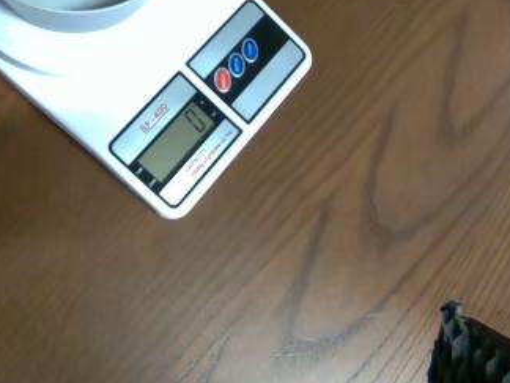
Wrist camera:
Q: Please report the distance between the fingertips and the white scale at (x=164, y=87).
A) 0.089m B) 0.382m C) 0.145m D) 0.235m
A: D
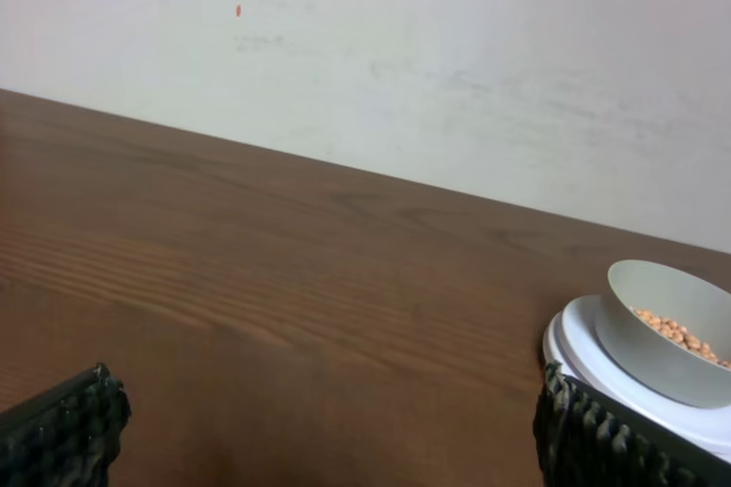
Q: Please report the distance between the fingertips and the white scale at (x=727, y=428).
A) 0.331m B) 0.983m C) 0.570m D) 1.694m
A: A
